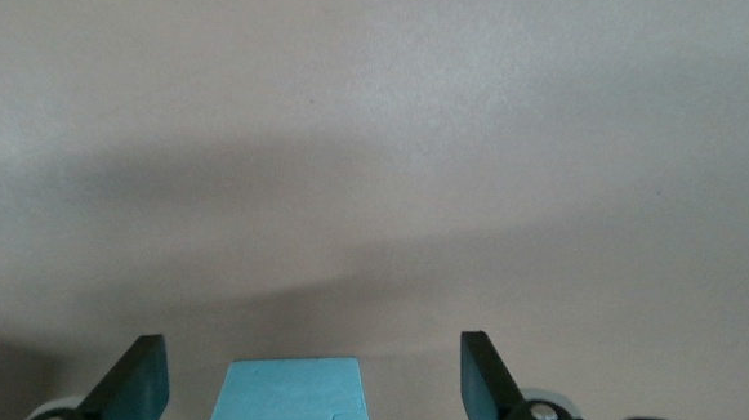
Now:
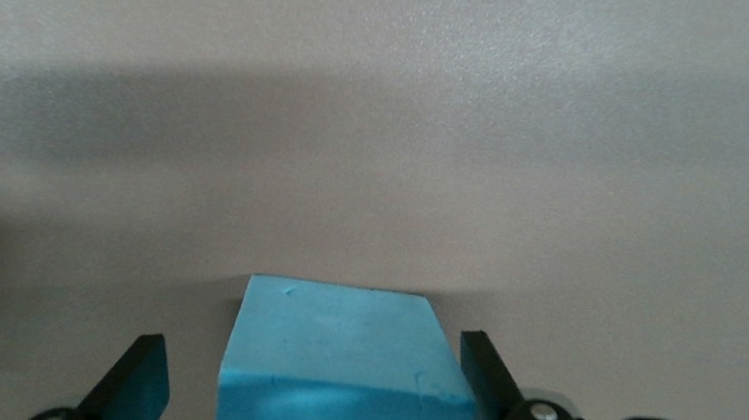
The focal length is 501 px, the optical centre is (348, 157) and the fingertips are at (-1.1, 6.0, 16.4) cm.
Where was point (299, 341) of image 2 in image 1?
[259, 405]
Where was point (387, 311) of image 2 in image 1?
[324, 372]
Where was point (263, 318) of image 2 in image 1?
[236, 394]
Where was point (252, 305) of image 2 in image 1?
[229, 386]
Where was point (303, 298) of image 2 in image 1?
[265, 374]
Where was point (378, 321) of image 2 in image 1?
[315, 382]
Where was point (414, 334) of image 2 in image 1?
[339, 387]
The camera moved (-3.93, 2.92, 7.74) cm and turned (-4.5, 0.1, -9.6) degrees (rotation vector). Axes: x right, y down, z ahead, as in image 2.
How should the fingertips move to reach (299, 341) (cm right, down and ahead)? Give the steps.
Match in image 1: (259, 405)
Lens distortion: small
With the camera's turn undone = (259, 405) rotated by (4.5, -0.1, 9.6) degrees = (225, 341)
Parallax in x = 225 − 299 = -74 px
Pixels from centre = 225 − 348 = -123 px
Depth = (focal length × move right − pixels from centre × move ahead) ÷ parallax = (501 × (-3.93) − (-123) × 7.74) ÷ (-74) = (-1968.93 − (-952.02)) ÷ (-74) = -1016.91 ÷ (-74) = 13.7 cm
Right of the camera = (x − centre x) × depth ÷ focal length = (299 − 348) × 13.7 ÷ 501 = -1.3 cm
Down from the camera = (y − centre y) × depth ÷ focal length = (341 − 157) × 13.7 ÷ 501 = 5.0 cm
From the fingertips = (right, down, depth) − fingertips = (-1.3, 5.0, 13.7) − (-1.1, 6.0, 16.4) = (-0.2, -1.0, -2.7) cm
Between the fingers? maybe
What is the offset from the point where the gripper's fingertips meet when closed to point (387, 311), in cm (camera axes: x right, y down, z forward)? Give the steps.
Match in image 1: (324, 372)
Lens distortion: small
With the camera's turn undone = (324, 372) rotated by (4.5, -0.1, 9.6) degrees = (293, 320)
Parallax in x = 293 − 387 = -94 px
Pixels from centre = 293 − 348 = -55 px
Depth = (focal length × move right − pixels from centre × move ahead) ÷ parallax = (501 × (-3.93) − (-55) × 7.74) ÷ (-94) = (-1968.93 − (-425.7)) ÷ (-94) = -1543.23 ÷ (-94) = 16.4 cm
Right of the camera = (x − centre x) × depth ÷ focal length = (387 − 348) × 16.4 ÷ 501 = 1.3 cm
Down from the camera = (y − centre y) × depth ÷ focal length = (311 − 157) × 16.4 ÷ 501 = 5.0 cm
From the fingertips = (right, down, depth) − fingertips = (1.3, 5.0, 16.4) − (-1.1, 6.0, 16.4) = (2.4, -1.0, 0.0) cm
Between the fingers? maybe
